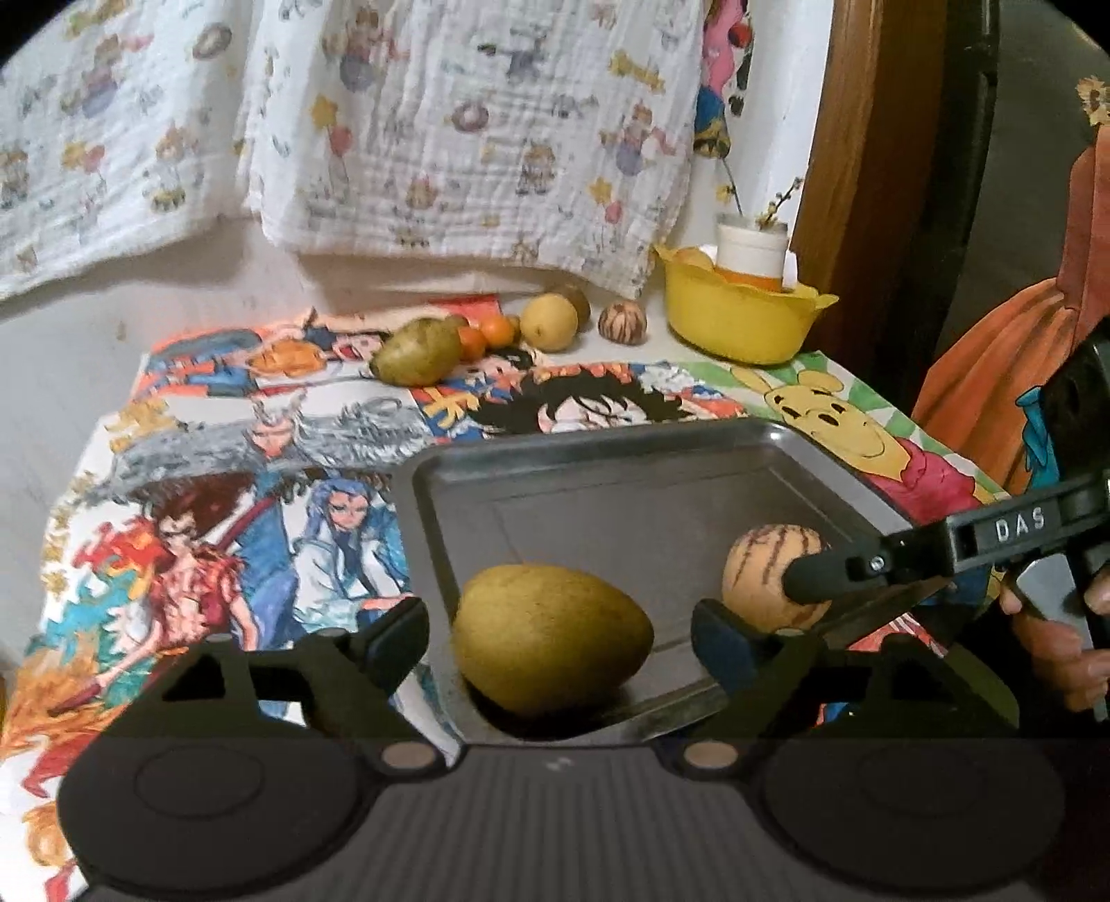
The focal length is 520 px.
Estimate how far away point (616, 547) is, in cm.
27.1
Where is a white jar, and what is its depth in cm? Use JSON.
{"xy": [749, 252], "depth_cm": 48.8}
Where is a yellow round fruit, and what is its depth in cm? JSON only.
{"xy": [549, 320], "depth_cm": 46.8}
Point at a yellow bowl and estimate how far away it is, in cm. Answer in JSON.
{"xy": [741, 324], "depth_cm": 50.1}
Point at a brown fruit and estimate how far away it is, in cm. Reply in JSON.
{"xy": [622, 320], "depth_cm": 52.8}
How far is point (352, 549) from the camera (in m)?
0.236
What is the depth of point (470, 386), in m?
0.407
